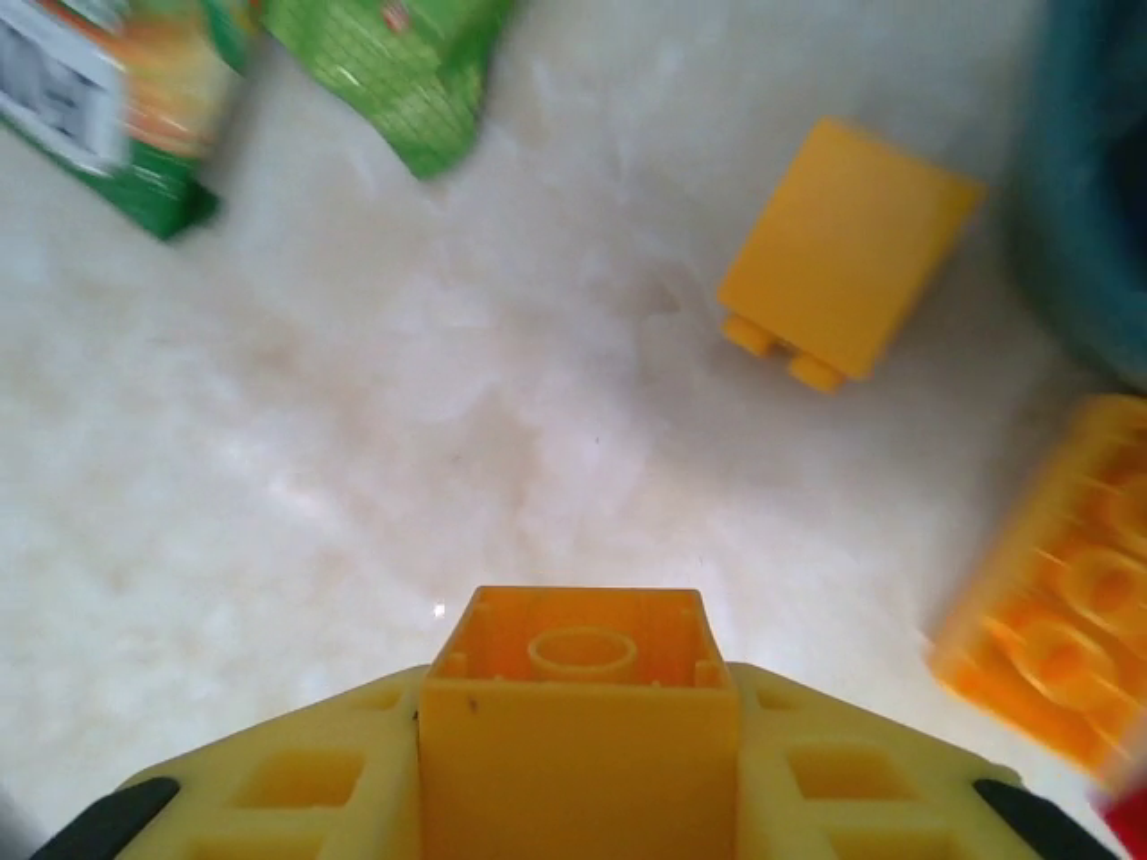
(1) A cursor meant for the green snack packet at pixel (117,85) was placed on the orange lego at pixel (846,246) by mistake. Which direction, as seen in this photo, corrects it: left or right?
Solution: Left.
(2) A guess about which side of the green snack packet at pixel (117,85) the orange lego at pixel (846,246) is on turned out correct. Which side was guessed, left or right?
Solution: Right.
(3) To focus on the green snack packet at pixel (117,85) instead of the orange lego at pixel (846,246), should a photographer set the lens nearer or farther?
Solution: Farther.
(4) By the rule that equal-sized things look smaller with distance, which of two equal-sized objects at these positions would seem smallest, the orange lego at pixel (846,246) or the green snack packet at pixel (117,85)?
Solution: The green snack packet.
